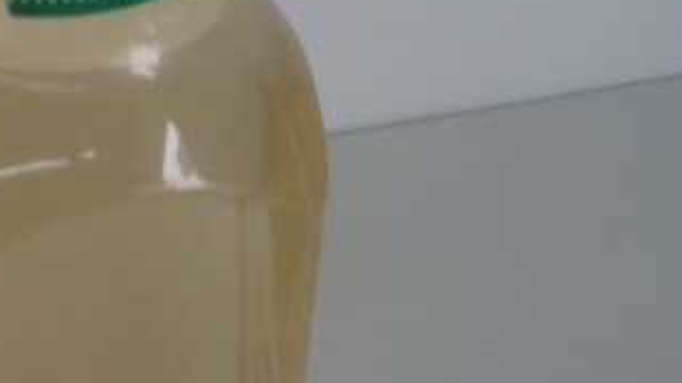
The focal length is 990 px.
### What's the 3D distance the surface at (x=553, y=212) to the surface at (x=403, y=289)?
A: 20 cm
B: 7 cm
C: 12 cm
B

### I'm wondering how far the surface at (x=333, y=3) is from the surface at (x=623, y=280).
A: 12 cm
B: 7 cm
A

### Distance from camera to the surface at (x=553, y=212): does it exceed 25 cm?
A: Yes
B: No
A

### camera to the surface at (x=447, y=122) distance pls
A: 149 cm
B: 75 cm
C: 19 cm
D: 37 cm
D

